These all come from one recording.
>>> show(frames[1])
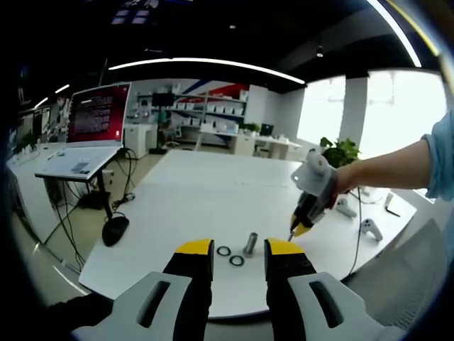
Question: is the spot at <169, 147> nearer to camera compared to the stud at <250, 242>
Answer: Nope

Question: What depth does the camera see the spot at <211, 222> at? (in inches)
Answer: 16.8

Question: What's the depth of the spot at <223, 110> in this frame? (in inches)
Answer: 203.7

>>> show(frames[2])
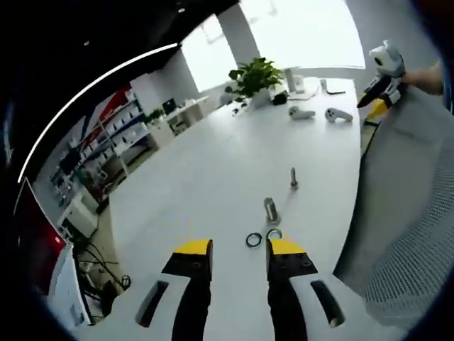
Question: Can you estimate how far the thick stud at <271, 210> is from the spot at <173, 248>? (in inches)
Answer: 10.1

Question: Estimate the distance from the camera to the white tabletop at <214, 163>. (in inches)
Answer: 22.3

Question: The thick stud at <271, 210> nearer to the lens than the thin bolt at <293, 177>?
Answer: Yep

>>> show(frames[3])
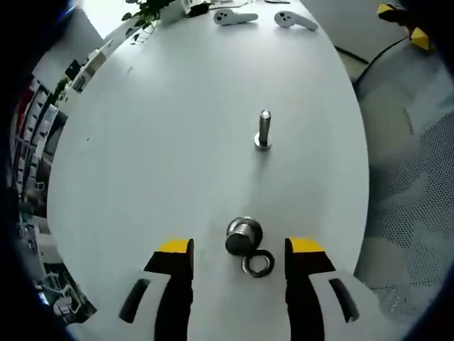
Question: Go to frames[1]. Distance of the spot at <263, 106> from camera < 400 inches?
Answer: Yep

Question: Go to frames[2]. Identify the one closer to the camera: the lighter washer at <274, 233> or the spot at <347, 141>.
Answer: lighter washer at <274, 233>

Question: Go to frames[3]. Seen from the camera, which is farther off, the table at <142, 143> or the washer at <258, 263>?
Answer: table

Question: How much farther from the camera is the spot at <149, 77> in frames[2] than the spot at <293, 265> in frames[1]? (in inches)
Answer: 155.8

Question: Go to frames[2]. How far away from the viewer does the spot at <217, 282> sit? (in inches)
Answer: 9.1

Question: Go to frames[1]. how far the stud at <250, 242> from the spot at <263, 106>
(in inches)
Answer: 235.3

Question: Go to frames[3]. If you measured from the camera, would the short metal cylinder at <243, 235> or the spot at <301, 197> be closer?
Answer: short metal cylinder at <243, 235>

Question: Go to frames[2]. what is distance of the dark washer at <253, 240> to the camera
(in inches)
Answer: 11.1

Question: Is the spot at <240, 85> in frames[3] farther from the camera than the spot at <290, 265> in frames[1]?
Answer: Yep

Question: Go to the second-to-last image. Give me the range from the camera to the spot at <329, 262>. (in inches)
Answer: 7.4

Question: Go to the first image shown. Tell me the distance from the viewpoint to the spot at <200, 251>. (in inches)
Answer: 3.4

